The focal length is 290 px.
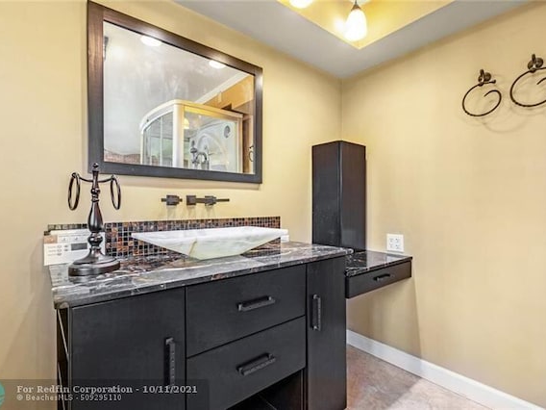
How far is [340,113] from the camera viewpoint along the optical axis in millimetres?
2514

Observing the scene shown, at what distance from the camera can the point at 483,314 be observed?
1681 millimetres

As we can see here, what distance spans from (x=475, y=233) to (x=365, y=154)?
952 mm

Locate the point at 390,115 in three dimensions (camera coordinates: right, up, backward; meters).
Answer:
(0.88, 0.67, -2.15)

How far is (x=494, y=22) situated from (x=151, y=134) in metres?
2.02

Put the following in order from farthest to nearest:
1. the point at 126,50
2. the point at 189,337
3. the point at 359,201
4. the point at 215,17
1. the point at 359,201
2. the point at 215,17
3. the point at 126,50
4. the point at 189,337

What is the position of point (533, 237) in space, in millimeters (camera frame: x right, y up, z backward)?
(1380, -171, -1497)

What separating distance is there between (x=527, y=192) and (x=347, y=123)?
1354 mm

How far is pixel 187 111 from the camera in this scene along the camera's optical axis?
63.7 inches

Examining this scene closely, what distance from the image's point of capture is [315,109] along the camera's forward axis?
2297 millimetres

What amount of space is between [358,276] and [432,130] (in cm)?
111

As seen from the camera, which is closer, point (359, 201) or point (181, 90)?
point (181, 90)

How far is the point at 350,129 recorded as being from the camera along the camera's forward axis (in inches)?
96.5

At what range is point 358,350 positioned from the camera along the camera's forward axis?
2.31 meters

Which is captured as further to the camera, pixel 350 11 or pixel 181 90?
pixel 350 11

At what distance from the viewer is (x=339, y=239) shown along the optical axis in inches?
82.2

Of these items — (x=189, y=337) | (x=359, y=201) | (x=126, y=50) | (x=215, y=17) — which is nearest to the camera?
(x=189, y=337)

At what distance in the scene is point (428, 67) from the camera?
1.93 metres

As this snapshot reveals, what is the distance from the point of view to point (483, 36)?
1.68 meters

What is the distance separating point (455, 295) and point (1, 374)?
7.54ft

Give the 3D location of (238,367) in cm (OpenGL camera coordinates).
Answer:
(-13, -61, -111)

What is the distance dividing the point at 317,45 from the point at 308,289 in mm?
1597

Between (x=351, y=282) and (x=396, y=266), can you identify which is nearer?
(x=351, y=282)
